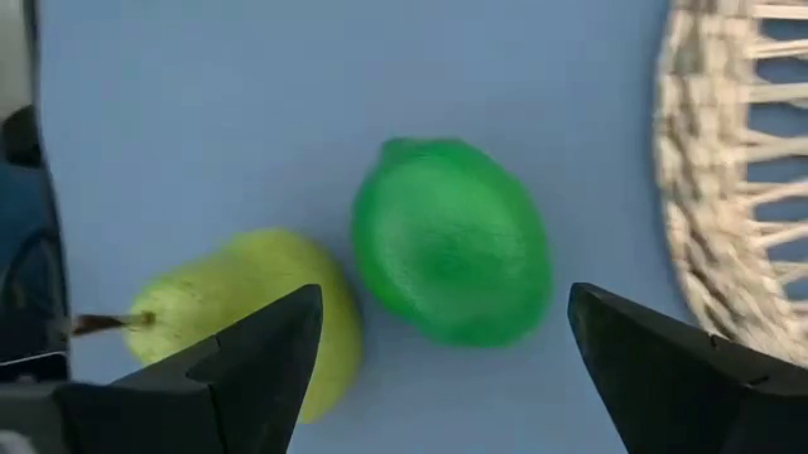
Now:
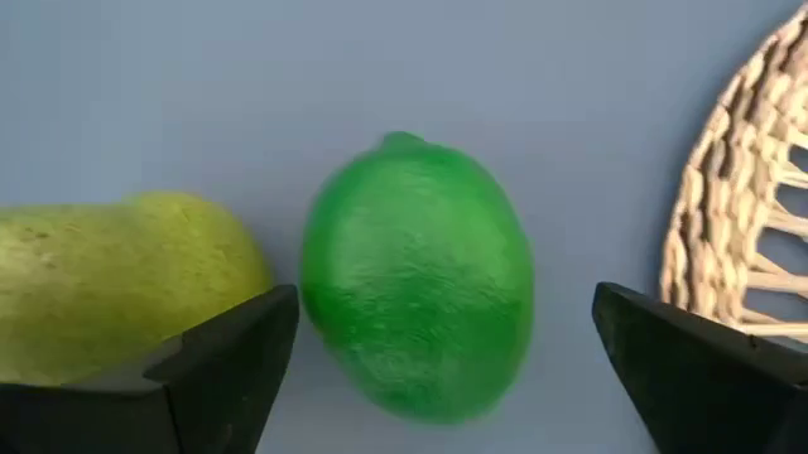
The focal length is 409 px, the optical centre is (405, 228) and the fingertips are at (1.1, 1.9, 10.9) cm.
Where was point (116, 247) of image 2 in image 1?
[234, 281]
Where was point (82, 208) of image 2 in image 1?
[203, 258]
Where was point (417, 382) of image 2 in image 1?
[465, 320]
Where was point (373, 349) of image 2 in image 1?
[430, 310]
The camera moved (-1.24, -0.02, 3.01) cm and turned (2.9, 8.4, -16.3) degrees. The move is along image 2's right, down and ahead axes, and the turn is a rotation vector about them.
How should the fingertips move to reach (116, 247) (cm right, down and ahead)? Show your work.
Match in image 1: (234, 281)
Lens distortion: small
Without the rotation = (234, 281) rotated by (-2.9, -8.4, 16.3) degrees = (146, 243)
Parallax in x = 146 - 116 = 30 px
Pixels from centre = 146 - 405 = -259 px
Depth = (focal length * move right - pixels from centre * move ahead) / parallax = (409 * (-1.24) - (-259) * 3.01) / 30 = (-507.16 - (-779.59)) / 30 = 272.43 / 30 = 9.1 cm
Right of the camera = (x - centre x) * depth / focal length = (116 - 405) * 9.1 / 409 = -6.4 cm
Down from the camera = (y - centre y) * depth / focal length = (247 - 228) * 9.1 / 409 = 0.4 cm
Offset = (right, down, depth) - fingertips = (-6.4, 0.4, 9.1) - (1.1, 1.9, 10.9) = (-7.5, -1.5, -1.8) cm
Between the fingers? no
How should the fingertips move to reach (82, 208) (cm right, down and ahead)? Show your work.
Match in image 1: (203, 258)
Lens distortion: small
Without the rotation = (203, 258) rotated by (-2.9, -8.4, 16.3) degrees = (119, 210)
Parallax in x = 119 - 82 = 37 px
Pixels from centre = 119 - 405 = -286 px
Depth = (focal length * move right - pixels from centre * move ahead) / parallax = (409 * (-1.24) - (-286) * 3.01) / 37 = (-507.16 - (-860.86)) / 37 = 353.7 / 37 = 9.6 cm
Right of the camera = (x - centre x) * depth / focal length = (82 - 405) * 9.6 / 409 = -7.6 cm
Down from the camera = (y - centre y) * depth / focal length = (208 - 228) * 9.6 / 409 = -0.5 cm
Offset = (right, down, depth) - fingertips = (-7.6, -0.5, 9.6) - (1.1, 1.9, 10.9) = (-8.7, -2.4, -1.3) cm
Between the fingers? no
